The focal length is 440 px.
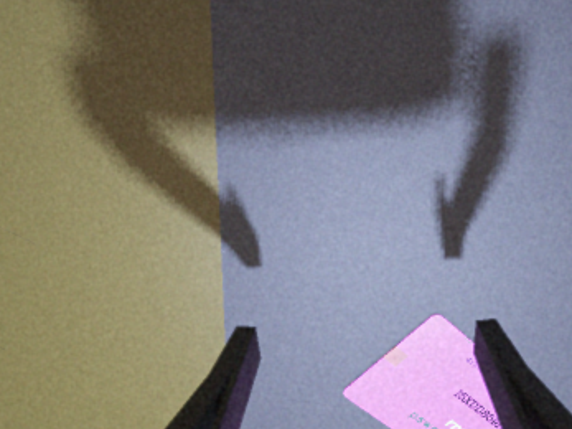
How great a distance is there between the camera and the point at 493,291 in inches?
5.86

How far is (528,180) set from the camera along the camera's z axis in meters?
0.13

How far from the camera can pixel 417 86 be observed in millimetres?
130

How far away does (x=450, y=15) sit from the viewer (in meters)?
0.12

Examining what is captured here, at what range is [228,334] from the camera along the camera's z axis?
171mm

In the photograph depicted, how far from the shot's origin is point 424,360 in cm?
16.2
